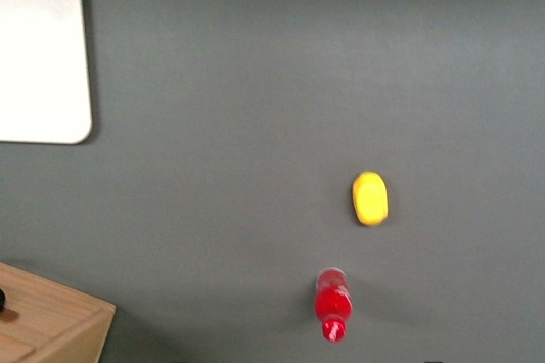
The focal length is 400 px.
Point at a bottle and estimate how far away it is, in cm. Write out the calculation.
Pixel: (332, 301)
Opposite edges: (314, 305), (352, 305)
Size in the image = 352 - 314 = 38 px
Actual size ≈ 5.1 cm
Distance = focal length * actual size / size in the image = 400 * 5.1 / 38 = 53.7 cm
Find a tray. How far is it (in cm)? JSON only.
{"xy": [38, 60], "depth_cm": 57.5}
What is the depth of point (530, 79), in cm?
60.1
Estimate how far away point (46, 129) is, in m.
0.59
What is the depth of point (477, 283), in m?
0.67
